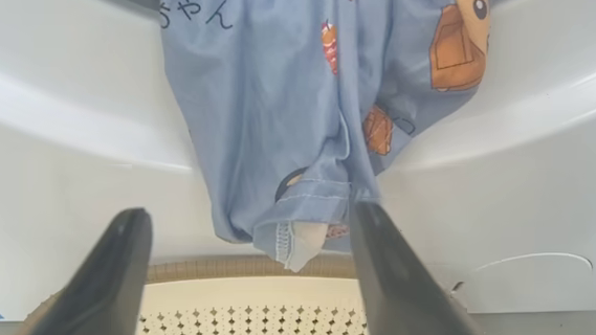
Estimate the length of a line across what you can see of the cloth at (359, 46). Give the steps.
True size ≈ 13.0 cm
Edges: (162, 34), (485, 55)
Apparent size = √((485 - 162)² + (55 - 34)²) = 324 px
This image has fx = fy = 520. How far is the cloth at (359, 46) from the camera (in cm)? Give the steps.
Depth = focal length · true size / apparent size = 520 · 13.0 / 324 = 20.9 cm
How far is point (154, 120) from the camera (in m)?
0.274
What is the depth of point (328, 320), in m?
0.378
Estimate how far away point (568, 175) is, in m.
0.282
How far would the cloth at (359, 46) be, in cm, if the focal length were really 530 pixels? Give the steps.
Depth = focal length · true size / apparent size = 530 · 13.0 / 324 = 21.3 cm
